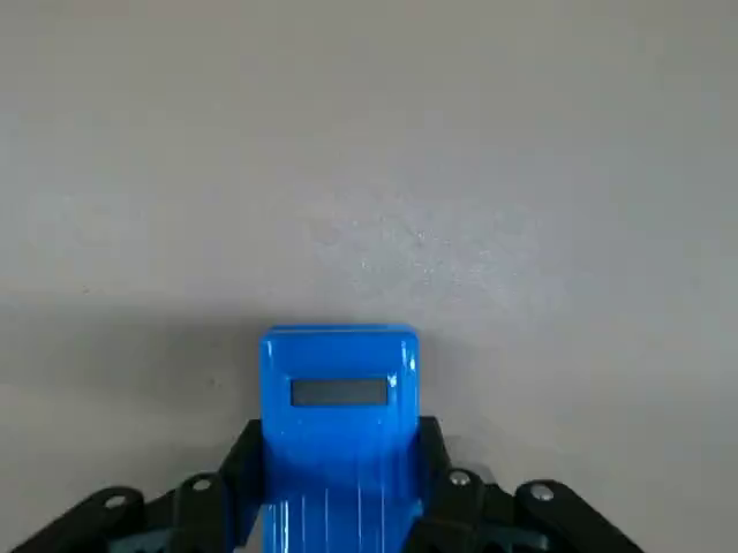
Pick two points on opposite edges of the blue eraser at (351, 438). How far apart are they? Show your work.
Physical size ≈ 4.6 cm
Opposite edges: (264, 439), (412, 438)
Apparent size = √((412 - 264)² + (439 - 438)²) = 148 px
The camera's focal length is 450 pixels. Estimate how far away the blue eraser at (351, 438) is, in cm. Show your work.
Distance from the camera = focal length · physical size / apparent size = 450 · 4.6 / 148 = 14.0 cm
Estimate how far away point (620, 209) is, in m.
0.179
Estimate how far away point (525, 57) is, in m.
0.181
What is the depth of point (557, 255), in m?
0.177
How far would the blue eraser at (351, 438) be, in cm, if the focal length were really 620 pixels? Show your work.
Distance from the camera = focal length · physical size / apparent size = 620 · 4.6 / 148 = 19.3 cm
